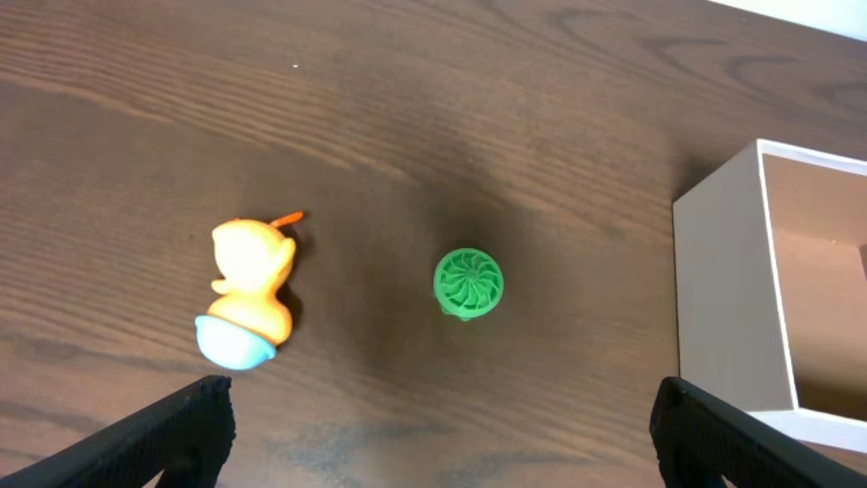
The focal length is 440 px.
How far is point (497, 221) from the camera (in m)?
0.374
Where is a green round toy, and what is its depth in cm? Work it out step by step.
Position in the image: (468, 275)
Edge pixels: (452, 251), (483, 314)
Apparent size = sqrt((483 - 452)^2 + (314 - 251)^2) = 70 px
Actual size: about 5.2 cm
Depth = focal length * actual size / apparent size = 440 * 5.2 / 70 = 32.7 cm
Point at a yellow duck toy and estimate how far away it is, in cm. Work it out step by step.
Position in the image: (245, 326)
Edge pixels: (239, 369), (254, 219)
Apparent size = sqrt((254 - 239)^2 + (369 - 219)^2) = 151 px
Actual size: about 10.1 cm
Depth = focal length * actual size / apparent size = 440 * 10.1 / 151 = 29.4 cm
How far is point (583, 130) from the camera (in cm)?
42.2
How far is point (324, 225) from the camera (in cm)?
35.4
